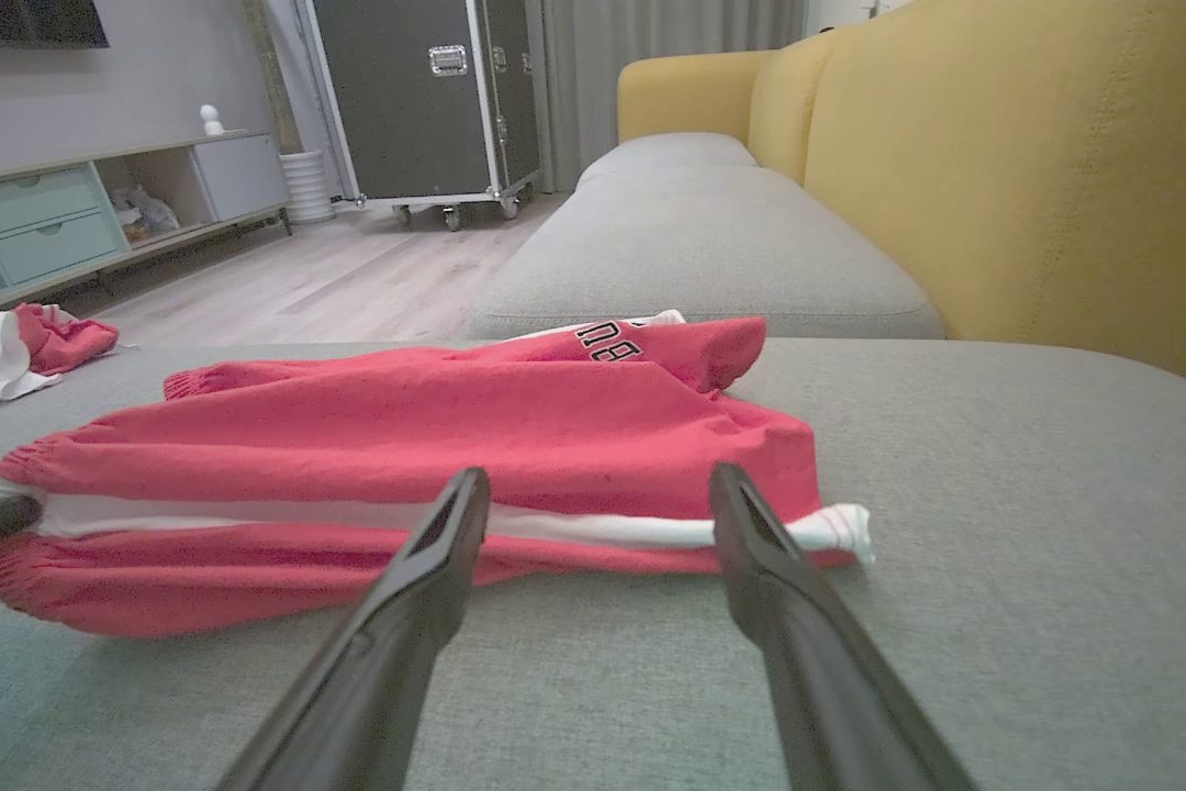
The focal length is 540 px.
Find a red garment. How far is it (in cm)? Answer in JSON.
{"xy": [415, 430], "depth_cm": 22.2}
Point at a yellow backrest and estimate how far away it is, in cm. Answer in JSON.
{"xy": [1039, 166], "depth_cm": 48.2}
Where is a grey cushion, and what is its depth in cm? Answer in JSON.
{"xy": [985, 528], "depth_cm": 22.6}
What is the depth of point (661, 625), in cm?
19.3
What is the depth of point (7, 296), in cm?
157.2
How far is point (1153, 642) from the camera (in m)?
0.18
